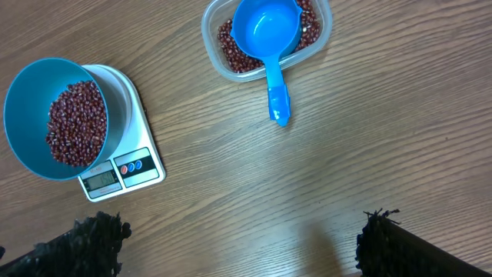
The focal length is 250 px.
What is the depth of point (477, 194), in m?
0.347
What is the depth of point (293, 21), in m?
0.338
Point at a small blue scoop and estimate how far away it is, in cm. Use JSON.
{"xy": [265, 33], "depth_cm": 35.1}
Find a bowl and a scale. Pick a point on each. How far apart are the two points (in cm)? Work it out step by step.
Bowl: pixel (40, 83), depth ≈ 36.8 cm
Scale: pixel (131, 171), depth ≈ 41.6 cm
Offset in the image plane ≈ 17.9 cm
Depth offset = 41.6 - 36.8 = 4.8 cm
Distance = √(offset in the image plane² + depth offset²) = √(17.9² + 4.8²) = 18.5 cm
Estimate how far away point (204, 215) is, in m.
0.418
